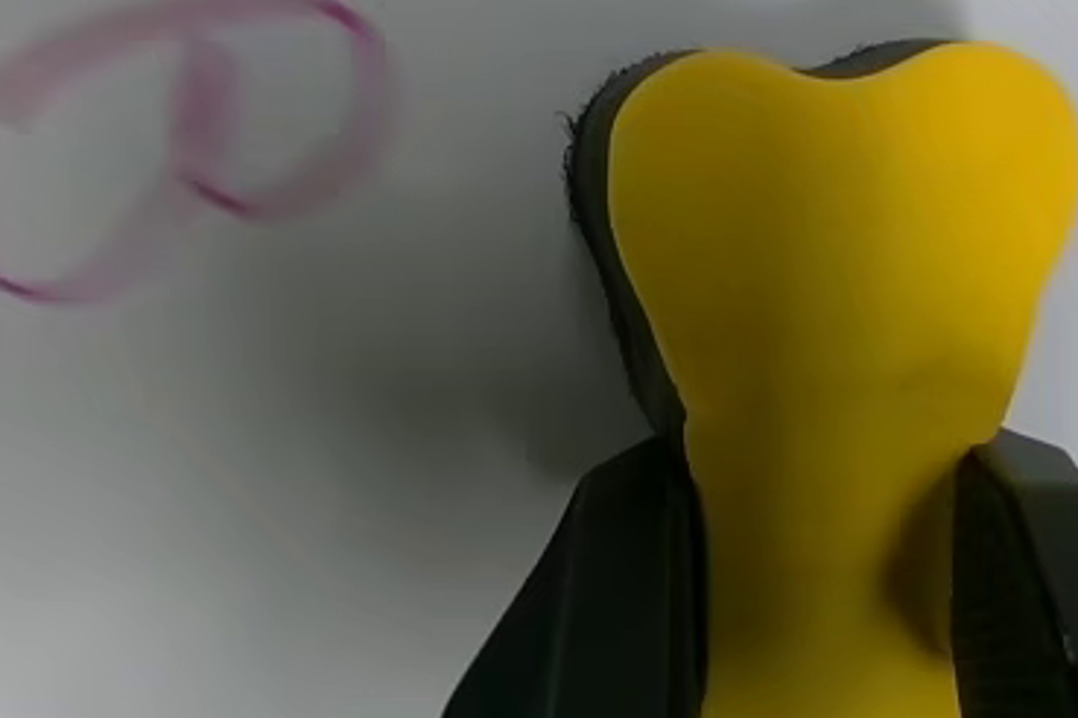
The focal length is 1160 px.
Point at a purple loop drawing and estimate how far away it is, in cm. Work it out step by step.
Location: (27, 77)
Endpoints: (104, 11), (192, 218)
Apparent span = √((192 - 104)² + (218 - 11)²) = 225 px
Actual span ≈ 1.7 cm
Depth = focal length × actual span / apparent span = 1160 × 1.7 / 225 = 8.8 cm
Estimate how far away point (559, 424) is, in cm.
10.4
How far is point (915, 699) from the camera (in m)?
0.096
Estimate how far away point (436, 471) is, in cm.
10.2
